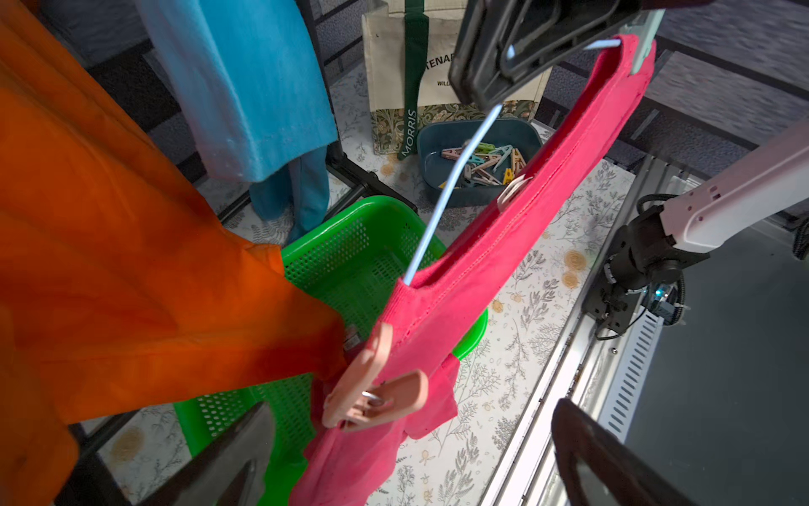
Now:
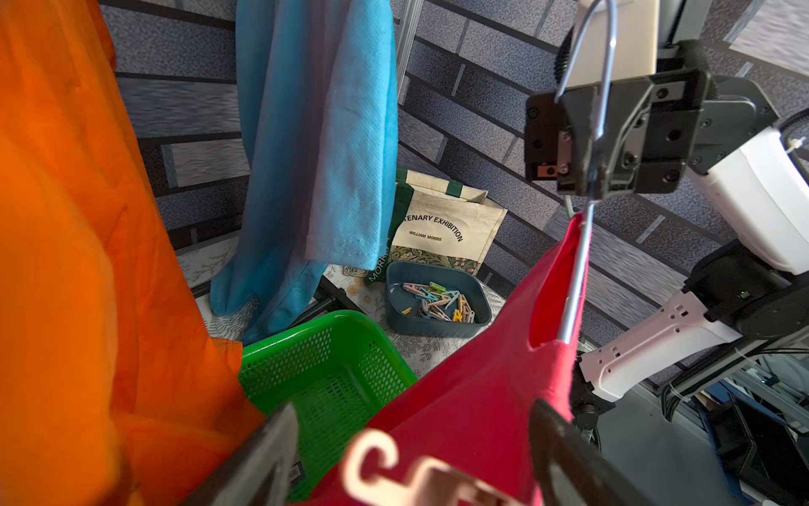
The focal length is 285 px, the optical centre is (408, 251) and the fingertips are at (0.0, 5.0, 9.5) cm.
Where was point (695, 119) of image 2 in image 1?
out of view
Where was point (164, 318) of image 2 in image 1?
[176, 247]
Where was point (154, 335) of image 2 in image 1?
[172, 263]
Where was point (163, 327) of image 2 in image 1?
[177, 254]
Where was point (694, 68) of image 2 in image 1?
out of view
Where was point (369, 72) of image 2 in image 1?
out of view
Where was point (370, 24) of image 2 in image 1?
out of view
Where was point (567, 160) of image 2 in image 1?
out of view
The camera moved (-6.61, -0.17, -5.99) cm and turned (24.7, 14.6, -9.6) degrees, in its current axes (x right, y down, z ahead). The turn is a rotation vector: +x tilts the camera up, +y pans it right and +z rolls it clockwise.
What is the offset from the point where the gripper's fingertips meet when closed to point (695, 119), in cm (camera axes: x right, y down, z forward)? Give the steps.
Match in image 1: out of view, so can't triangulate
Depth ≈ 16.9 cm
Right of the camera ≈ 17.1 cm
Down from the camera ≈ -7.3 cm
From the fingertips = (right, down, depth) - fingertips = (17.1, -7.3, 16.9) - (0.0, 5.0, 9.5) = (17.1, -12.3, 7.4) cm
Between the fingers? no
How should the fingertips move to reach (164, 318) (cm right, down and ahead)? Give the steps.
Match in image 1: (176, 247)
Lens distortion: small
Without the rotation = (176, 247) rotated by (-24.7, -14.6, 9.6) degrees = (-12, 332)
Disparity in x = -12 - 164 = -176 px
Pixels from centre = -12 - 408 = -420 px
Depth = (focal length * move right - pixels from centre * move ahead) / disparity = (285 * (-6.61) - (-420) * (-5.99)) / (-176) = (-1883.85 - 2515.8) / (-176) = -4399.65 / (-176) = 25.0 cm
Right of the camera ≈ -21.5 cm
Down from the camera ≈ 5.5 cm
From the fingertips = (right, down, depth) - fingertips = (-21.5, 5.5, 25.0) - (0.0, 5.0, 9.5) = (-21.5, 0.5, 15.5) cm
Between the fingers? no
